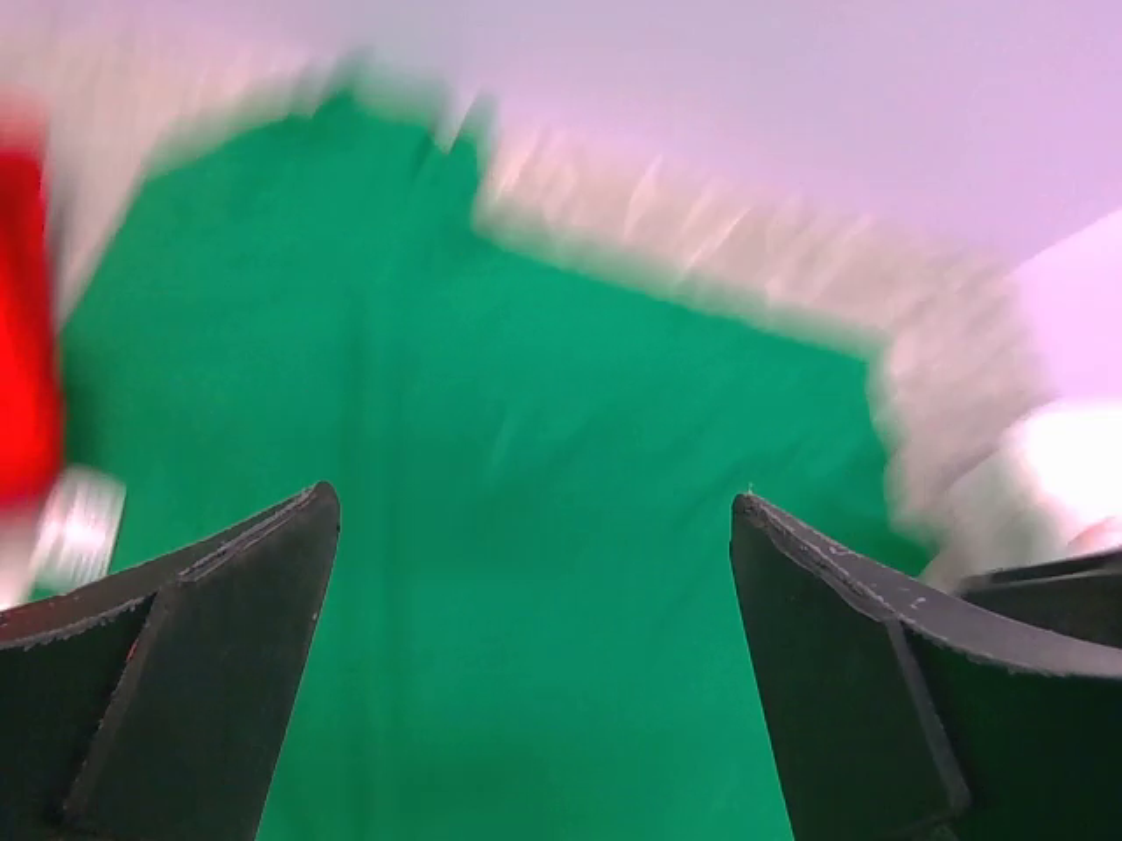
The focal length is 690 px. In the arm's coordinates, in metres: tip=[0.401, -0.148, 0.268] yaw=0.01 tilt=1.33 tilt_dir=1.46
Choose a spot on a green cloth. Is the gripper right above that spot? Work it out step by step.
Green cloth: at (539, 433)
Where the gripper would land: (341, 635)
Error right in the image: about 0.106 m
Error up in the image: about 0.133 m
Image right, in the arm's axes = (cos(yaw), sin(yaw)) = (cos(0.01), sin(0.01)) = (1.000, 0.010)
Image up, in the arm's axes = (-sin(yaw), cos(yaw)) = (-0.010, 1.000)
Move = error right * image right + error up * image up = 0.106 * (1.000, 0.010) + 0.133 * (-0.010, 1.000) = (0.105, 0.134) m
Goal = tip + move = (0.401, -0.148) + (0.105, 0.134) = (0.506, -0.014) m
Length of the move = sqrt(0.105^2 + 0.134^2) = 0.170 m
Lined up (within 0.02 m)? 0.170 >= 0.02, so no
